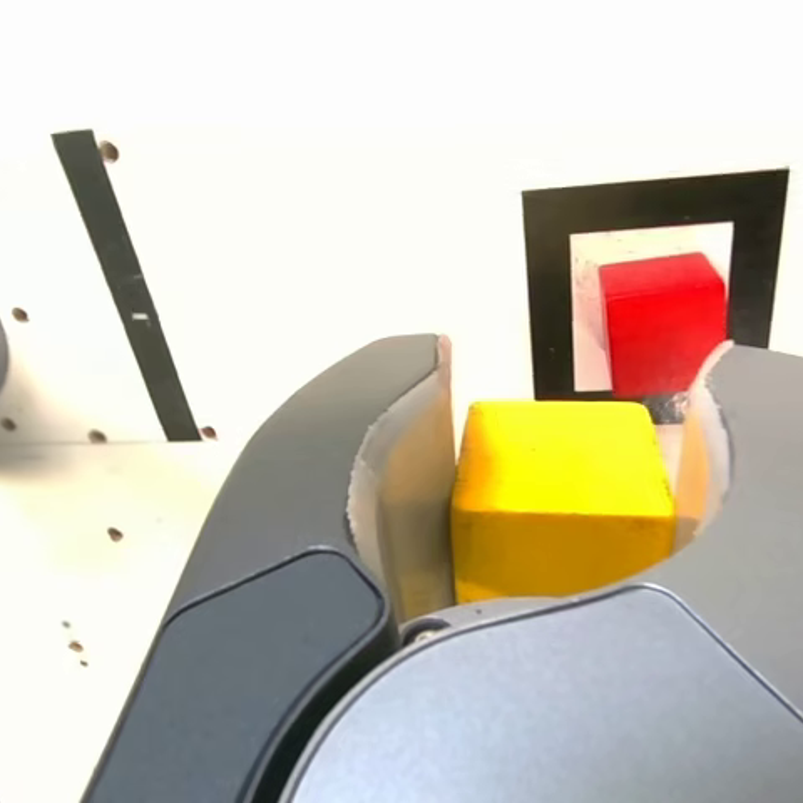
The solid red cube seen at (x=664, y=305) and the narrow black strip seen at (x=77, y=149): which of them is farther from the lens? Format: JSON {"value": "narrow black strip"}
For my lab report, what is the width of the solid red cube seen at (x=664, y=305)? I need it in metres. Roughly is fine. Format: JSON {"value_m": 0.04}
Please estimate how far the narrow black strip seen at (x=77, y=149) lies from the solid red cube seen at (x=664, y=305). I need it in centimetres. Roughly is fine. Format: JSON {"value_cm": 24}
